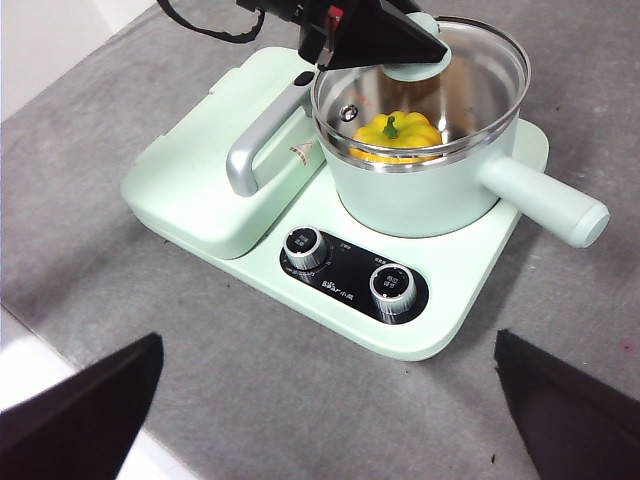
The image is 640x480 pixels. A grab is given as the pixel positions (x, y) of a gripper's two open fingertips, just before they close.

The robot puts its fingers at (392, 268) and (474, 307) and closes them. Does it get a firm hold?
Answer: No

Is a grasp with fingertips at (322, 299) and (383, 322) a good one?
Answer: No

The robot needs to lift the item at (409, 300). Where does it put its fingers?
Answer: [[359, 300], [430, 285]]

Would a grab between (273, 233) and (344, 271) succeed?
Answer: Yes

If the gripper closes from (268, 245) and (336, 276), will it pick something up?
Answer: Yes

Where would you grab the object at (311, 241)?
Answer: [[277, 230], [339, 275]]

